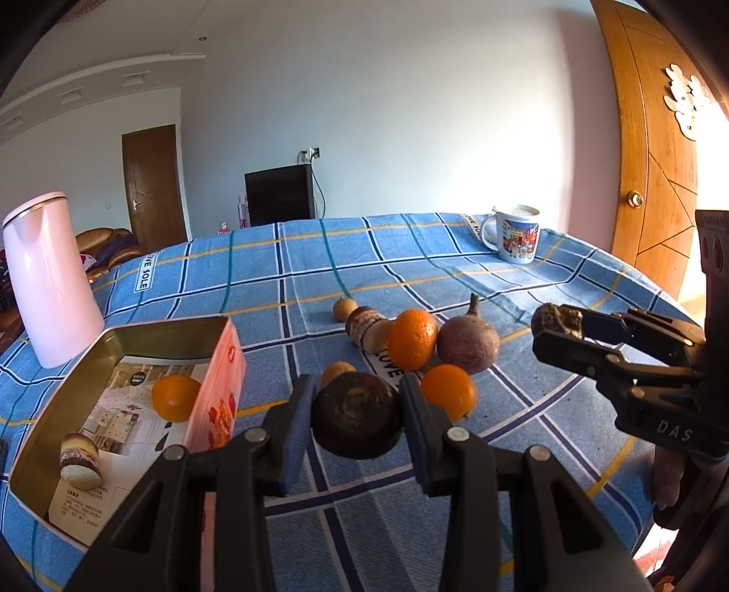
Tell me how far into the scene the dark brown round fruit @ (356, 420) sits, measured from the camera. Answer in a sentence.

I'd say 10.2 cm.

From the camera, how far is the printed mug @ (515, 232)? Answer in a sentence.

Its depth is about 41.2 cm.

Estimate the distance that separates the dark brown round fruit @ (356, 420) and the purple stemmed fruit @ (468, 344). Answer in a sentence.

That's roughly 11.5 cm.

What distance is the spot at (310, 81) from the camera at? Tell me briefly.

Maybe 134.2 cm.

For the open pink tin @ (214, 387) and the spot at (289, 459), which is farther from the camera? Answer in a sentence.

That would be the open pink tin @ (214, 387).

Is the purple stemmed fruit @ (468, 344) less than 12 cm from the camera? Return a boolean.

False

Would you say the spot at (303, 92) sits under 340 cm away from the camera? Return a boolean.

True

